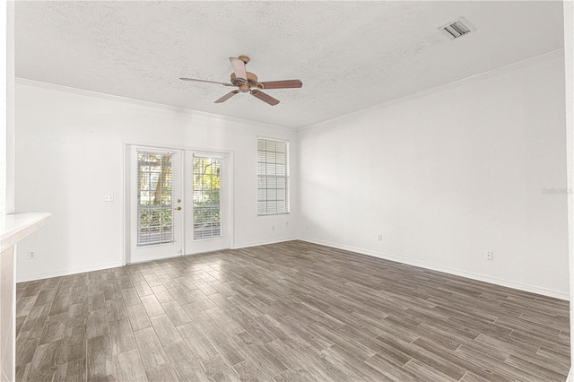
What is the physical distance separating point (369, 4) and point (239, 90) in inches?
65.1

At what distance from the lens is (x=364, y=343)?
2.20m

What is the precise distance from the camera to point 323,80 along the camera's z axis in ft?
12.9

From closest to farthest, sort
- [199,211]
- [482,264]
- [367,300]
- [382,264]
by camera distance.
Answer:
[367,300] < [482,264] < [382,264] < [199,211]

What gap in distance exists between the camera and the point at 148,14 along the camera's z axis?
2.47 m

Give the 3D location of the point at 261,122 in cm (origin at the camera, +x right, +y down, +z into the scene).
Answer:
(-62, -166, 635)

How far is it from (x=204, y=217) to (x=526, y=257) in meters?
5.34

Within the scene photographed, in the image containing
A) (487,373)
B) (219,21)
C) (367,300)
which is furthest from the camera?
(367,300)

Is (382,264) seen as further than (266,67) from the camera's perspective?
Yes

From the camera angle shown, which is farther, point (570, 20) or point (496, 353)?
point (496, 353)

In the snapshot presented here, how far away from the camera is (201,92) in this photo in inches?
171

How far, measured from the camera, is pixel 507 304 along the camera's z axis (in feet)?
9.79

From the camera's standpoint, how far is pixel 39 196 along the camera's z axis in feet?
13.0

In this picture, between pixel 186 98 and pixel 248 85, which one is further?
pixel 186 98

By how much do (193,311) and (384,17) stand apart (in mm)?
3570

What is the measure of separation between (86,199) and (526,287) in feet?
21.6

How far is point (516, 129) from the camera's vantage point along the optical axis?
349 cm

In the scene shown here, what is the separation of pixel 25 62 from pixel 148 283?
10.7 feet

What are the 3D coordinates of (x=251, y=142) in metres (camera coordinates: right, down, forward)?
(-0.85, -1.17, 6.29)

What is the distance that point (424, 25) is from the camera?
8.77 ft

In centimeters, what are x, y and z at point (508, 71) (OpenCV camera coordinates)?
(299, -162, 354)

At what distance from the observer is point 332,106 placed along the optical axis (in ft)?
16.9

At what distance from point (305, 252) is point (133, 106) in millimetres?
4340
